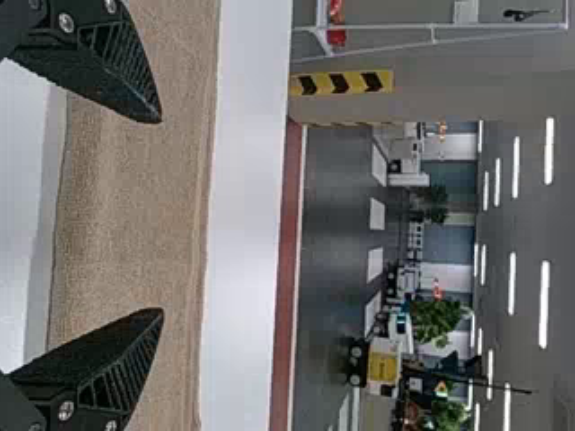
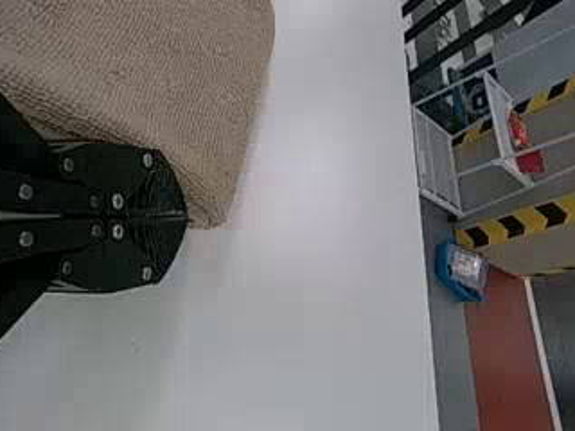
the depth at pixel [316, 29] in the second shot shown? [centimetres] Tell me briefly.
Approximately 39 cm.
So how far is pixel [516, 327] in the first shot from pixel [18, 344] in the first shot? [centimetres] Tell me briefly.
That's roughly 859 cm.
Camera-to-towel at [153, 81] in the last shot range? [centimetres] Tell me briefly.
Somewhere near 21 cm.
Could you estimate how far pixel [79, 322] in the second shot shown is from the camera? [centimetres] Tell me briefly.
Roughly 19 cm.
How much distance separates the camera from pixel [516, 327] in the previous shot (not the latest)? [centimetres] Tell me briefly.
I'd estimate 721 cm.
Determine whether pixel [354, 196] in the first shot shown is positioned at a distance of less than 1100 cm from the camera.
yes
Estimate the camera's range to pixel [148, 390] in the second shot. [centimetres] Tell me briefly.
About 19 cm from the camera.
